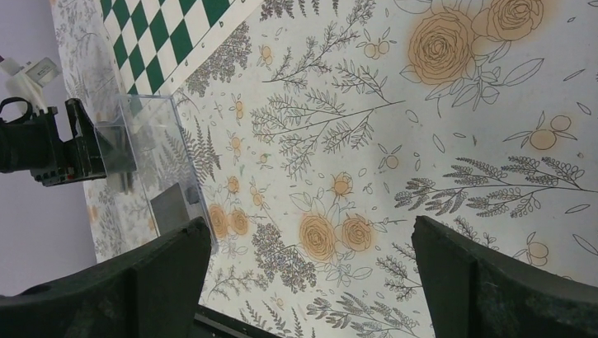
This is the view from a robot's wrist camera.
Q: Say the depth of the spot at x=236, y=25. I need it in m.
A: 0.332 metres
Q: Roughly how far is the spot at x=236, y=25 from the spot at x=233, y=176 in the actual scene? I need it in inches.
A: 5.7 inches
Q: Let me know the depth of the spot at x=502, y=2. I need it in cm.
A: 18.4 centimetres
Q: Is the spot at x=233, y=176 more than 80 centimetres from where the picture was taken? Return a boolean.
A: false
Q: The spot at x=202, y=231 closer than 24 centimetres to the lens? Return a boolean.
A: true
